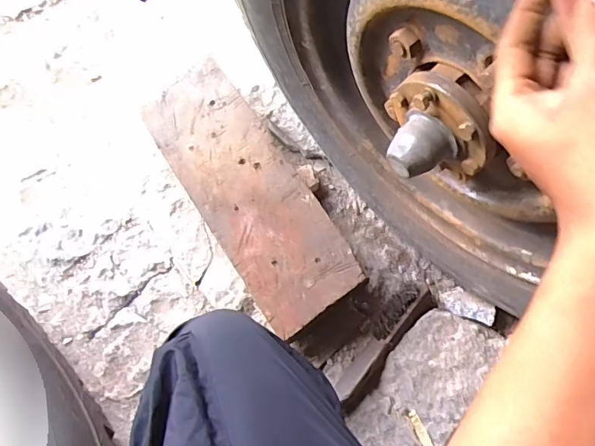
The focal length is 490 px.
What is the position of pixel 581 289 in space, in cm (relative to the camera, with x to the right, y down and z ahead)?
(13.7, 3.2, 23.3)

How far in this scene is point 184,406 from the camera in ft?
1.35

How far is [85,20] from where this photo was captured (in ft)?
3.24

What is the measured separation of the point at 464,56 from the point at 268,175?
0.38 meters

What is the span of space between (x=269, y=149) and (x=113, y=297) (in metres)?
0.34

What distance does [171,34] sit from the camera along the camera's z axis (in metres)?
0.96

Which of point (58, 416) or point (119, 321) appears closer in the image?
point (58, 416)

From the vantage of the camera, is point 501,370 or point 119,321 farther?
point 119,321

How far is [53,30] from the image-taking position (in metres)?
0.98

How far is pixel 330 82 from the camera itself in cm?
61.9

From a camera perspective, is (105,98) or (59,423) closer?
(59,423)

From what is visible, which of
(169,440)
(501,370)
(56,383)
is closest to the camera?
(501,370)

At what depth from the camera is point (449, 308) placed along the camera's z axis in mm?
741

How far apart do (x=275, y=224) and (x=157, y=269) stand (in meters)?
0.22

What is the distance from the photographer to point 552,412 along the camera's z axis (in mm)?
236

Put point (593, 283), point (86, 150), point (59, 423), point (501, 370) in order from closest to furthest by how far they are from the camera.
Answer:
point (593, 283)
point (501, 370)
point (59, 423)
point (86, 150)

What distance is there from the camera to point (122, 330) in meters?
0.76

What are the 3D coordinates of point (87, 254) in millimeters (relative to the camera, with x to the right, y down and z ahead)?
(-346, 52, 804)

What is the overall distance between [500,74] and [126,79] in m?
0.82

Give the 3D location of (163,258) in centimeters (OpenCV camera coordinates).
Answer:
(-22.0, 5.8, 79.8)

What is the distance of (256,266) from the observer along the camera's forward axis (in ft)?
2.28

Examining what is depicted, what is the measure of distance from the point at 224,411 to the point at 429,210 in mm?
390

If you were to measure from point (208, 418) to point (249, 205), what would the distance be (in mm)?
373
